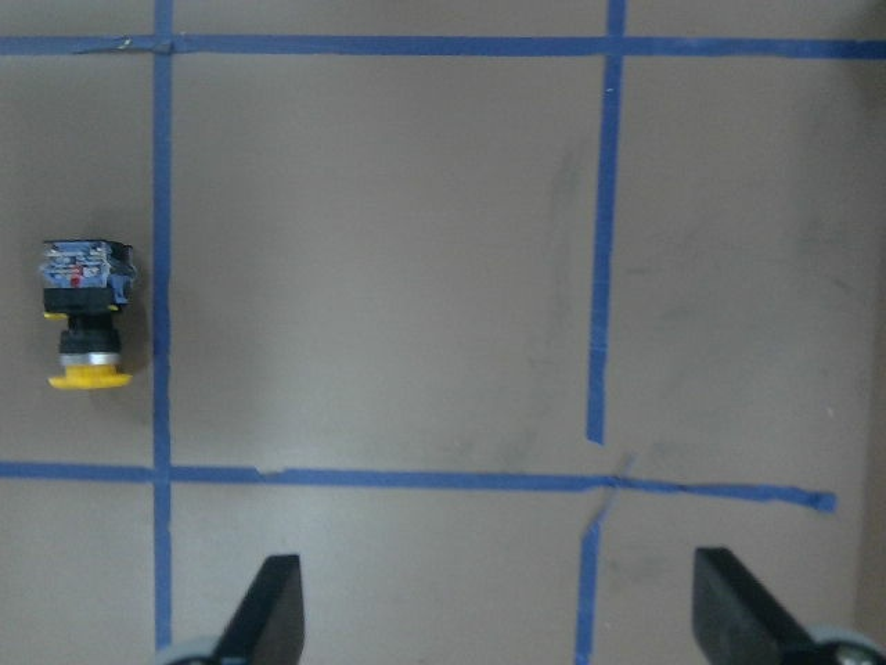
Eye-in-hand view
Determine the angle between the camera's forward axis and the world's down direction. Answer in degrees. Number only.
5
